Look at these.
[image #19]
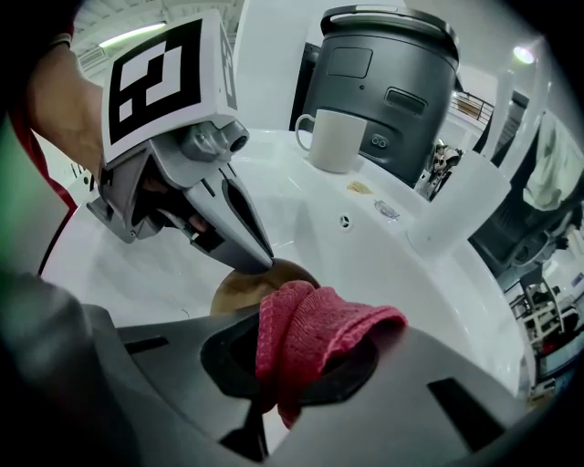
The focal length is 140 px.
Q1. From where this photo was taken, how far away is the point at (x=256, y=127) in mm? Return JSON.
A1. {"estimate_mm": 475}

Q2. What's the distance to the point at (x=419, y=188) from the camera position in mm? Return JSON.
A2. {"estimate_mm": 437}

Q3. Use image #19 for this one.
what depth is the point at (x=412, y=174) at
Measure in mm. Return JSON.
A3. {"estimate_mm": 371}

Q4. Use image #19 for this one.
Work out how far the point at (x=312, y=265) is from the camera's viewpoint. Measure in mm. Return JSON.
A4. {"estimate_mm": 251}

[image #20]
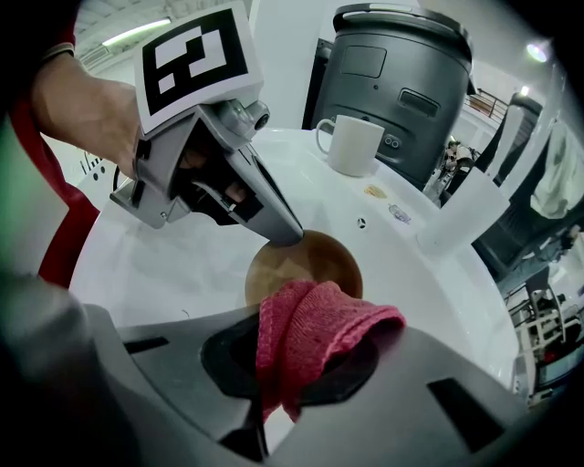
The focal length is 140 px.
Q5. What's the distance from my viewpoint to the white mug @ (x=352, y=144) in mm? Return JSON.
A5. {"estimate_mm": 194}

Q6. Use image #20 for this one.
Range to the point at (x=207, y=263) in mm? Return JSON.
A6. {"estimate_mm": 237}

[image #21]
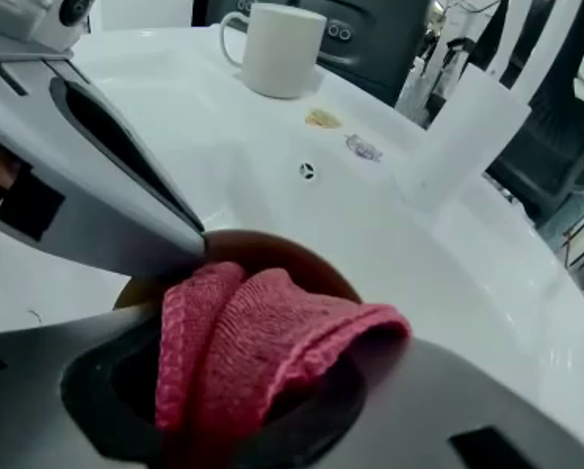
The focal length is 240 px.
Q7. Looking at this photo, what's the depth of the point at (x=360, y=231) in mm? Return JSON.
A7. {"estimate_mm": 227}

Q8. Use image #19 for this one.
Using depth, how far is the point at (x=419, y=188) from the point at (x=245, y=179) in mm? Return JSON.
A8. {"estimate_mm": 645}

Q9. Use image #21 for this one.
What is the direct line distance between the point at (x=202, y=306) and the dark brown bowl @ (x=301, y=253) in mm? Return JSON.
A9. {"estimate_mm": 46}

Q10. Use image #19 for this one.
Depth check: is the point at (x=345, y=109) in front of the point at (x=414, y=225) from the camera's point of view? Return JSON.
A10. {"estimate": false}

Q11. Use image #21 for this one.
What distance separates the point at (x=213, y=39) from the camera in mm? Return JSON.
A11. {"estimate_mm": 299}

